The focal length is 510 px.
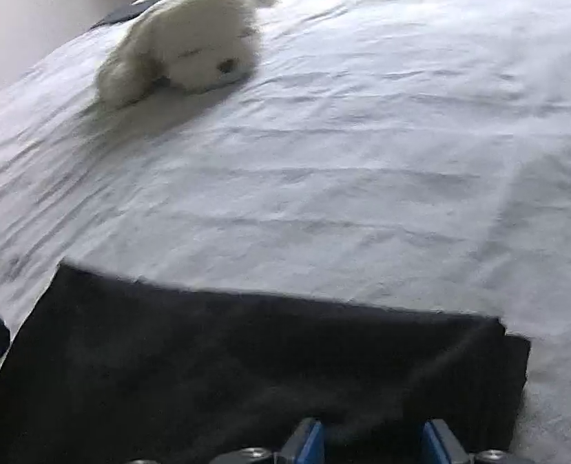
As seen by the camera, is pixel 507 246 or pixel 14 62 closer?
pixel 507 246

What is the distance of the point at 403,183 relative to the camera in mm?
307

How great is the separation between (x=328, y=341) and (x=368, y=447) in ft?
0.18

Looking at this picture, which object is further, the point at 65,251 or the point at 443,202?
the point at 65,251

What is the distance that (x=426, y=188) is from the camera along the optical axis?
295 millimetres

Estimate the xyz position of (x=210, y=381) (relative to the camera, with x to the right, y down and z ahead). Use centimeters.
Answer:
(-3.1, 5.8, 19.3)

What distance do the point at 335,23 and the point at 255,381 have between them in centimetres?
61.2

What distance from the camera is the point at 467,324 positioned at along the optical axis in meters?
0.17

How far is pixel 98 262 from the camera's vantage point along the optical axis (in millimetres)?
332

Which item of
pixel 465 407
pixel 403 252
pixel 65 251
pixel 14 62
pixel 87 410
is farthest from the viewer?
pixel 14 62

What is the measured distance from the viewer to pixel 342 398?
15.5 cm

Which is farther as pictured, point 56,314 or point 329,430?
point 56,314

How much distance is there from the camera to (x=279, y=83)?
51.5 cm

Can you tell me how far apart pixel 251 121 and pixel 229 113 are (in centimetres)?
4.2

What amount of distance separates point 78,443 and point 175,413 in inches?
1.94

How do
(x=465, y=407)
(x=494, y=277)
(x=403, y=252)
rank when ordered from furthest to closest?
1. (x=403, y=252)
2. (x=494, y=277)
3. (x=465, y=407)

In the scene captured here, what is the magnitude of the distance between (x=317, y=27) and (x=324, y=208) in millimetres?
462

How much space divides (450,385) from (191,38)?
50.9 centimetres

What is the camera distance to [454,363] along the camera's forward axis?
161mm

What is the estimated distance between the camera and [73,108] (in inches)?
27.62

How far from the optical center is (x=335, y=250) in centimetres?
27.1

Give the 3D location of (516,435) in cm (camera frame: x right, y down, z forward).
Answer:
(8.0, 7.0, 15.5)

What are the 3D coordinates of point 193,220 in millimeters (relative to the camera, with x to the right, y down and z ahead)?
(-62, -9, 341)
